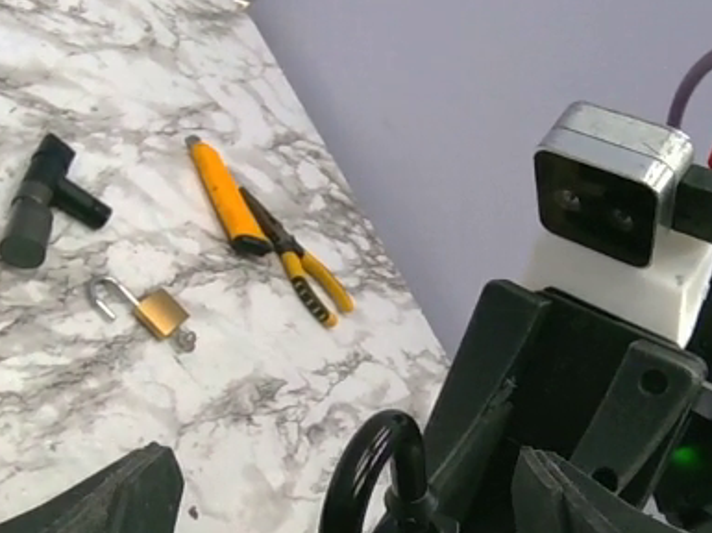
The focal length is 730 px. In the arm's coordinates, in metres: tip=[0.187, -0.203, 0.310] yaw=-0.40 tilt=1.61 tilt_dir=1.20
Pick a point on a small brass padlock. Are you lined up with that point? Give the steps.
Small brass padlock: at (156, 309)
Spot straight below the gripper: (345, 467)
Error right in the picture ≈ 0.059 m, ignoring height (the point only appears left of the landing spot because of the viewpoint)
Error up in the picture ≈ 0.318 m
Picture right, in the arm's axes = (cos(yaw), sin(yaw)) = (cos(-0.40), sin(-0.40)) = (0.921, -0.389)
Picture up, in the arm's axes = (-sin(yaw), cos(yaw)) = (0.389, 0.921)
Move = error right · picture right + error up · picture up = 0.059 · (0.921, -0.389) + 0.318 · (0.389, 0.921) = (0.178, 0.270) m
Goal = tip + move = (0.187, -0.203) + (0.178, 0.270) = (0.365, 0.067) m
Length of the move = √(0.178² + 0.270²) = 0.323 m
Lined up (within 0.02 m)? 0.323 ≥ 0.02, so no
